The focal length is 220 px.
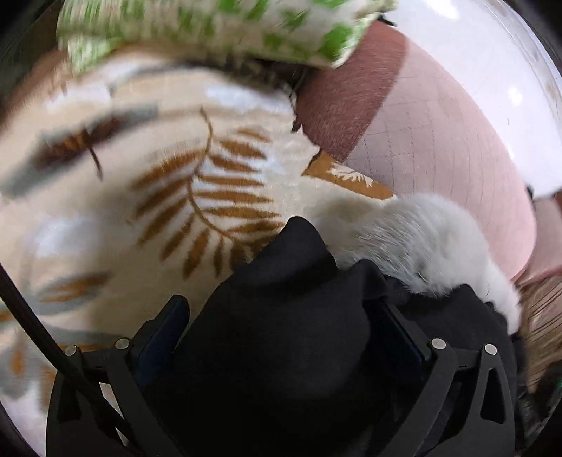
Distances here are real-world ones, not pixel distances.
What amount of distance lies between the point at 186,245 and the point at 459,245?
0.182 metres

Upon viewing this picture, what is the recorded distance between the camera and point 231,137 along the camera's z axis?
0.567 feet

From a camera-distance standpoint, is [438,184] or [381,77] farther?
[438,184]

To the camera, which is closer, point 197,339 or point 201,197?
point 197,339

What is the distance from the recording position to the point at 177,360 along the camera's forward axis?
8.5 cm

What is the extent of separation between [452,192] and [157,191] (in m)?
0.367

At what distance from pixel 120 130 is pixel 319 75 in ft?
0.773

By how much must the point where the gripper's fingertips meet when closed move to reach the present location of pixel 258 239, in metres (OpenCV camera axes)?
(-0.015, -0.032, 0.027)

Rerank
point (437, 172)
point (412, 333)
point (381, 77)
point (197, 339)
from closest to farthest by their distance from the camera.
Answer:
point (412, 333) < point (197, 339) < point (381, 77) < point (437, 172)

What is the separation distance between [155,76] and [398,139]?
303 millimetres

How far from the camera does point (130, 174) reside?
0.125 m

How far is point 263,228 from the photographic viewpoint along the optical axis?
0.163 metres

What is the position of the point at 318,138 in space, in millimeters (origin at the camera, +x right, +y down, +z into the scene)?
(50, -125, 258)

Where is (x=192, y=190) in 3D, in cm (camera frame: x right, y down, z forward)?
(-6.4, -3.3, 14.8)

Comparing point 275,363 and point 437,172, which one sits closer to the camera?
point 275,363

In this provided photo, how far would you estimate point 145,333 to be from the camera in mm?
72

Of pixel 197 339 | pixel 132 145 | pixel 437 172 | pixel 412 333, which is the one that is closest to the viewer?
pixel 412 333

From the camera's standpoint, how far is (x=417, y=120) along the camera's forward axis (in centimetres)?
20.8

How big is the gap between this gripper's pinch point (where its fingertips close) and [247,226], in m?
0.055

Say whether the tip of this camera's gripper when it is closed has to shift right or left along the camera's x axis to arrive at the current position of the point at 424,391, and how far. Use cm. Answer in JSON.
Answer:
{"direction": "right", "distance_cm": 4.4}

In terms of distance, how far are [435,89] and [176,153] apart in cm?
32.5

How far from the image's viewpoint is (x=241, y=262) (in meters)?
0.144

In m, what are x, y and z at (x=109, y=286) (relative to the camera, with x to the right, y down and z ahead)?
(-0.104, 0.031, 0.099)

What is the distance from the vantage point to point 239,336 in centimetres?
9.0

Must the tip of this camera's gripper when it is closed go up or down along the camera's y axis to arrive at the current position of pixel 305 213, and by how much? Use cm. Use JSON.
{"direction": "up", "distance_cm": 5.4}

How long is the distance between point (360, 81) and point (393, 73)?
0.049m

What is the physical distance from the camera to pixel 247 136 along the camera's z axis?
18.3cm
